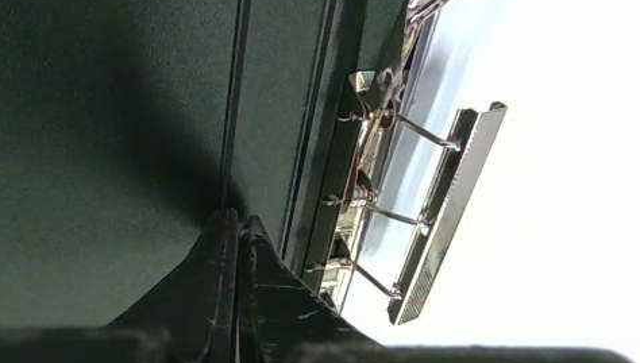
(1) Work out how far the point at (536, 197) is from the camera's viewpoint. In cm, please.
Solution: 20.1 centimetres
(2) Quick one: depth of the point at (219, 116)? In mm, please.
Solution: 123 millimetres
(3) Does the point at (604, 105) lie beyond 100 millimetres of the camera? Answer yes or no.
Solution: Yes
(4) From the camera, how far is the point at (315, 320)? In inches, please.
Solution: 3.3 inches
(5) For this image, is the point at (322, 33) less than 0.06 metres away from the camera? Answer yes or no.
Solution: No
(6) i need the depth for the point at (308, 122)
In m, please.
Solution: 0.135 metres
